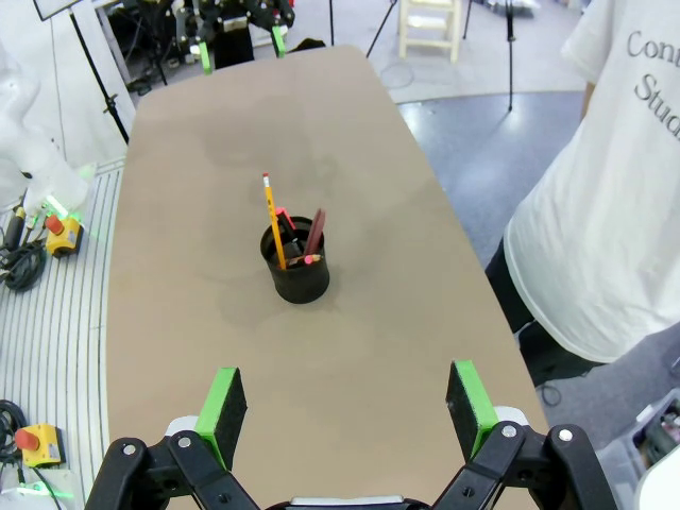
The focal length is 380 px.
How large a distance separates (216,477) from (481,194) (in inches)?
76.92

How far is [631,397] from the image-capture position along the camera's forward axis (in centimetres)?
123.3

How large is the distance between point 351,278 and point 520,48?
3164 mm

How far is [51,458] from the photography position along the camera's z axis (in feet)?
1.626

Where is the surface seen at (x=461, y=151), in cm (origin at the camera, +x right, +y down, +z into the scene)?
(67.0, -63.0, 200.3)

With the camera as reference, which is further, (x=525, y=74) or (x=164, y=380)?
(x=525, y=74)

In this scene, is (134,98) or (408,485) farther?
(134,98)

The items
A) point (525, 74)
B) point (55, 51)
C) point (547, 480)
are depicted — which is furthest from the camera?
point (525, 74)

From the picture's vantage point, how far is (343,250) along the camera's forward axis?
592 mm

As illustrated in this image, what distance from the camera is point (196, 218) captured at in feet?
2.102

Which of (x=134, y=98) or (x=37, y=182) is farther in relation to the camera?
(x=134, y=98)

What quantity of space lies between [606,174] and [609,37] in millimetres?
196

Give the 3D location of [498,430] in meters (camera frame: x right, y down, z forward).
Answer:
(0.043, 0.045, 0.092)

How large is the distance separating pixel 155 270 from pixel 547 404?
140.0 centimetres

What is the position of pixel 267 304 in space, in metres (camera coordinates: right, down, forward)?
(-0.106, 0.056, 0.550)

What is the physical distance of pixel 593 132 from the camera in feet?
1.340

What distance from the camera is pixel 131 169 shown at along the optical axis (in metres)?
0.721

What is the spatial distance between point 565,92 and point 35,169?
3079 mm

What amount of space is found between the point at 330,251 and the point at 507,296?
1.340 feet

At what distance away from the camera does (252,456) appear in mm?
441

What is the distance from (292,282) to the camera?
0.497 metres

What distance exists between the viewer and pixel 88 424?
1.907 feet

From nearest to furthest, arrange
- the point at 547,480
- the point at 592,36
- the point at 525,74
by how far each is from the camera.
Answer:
the point at 547,480 → the point at 592,36 → the point at 525,74
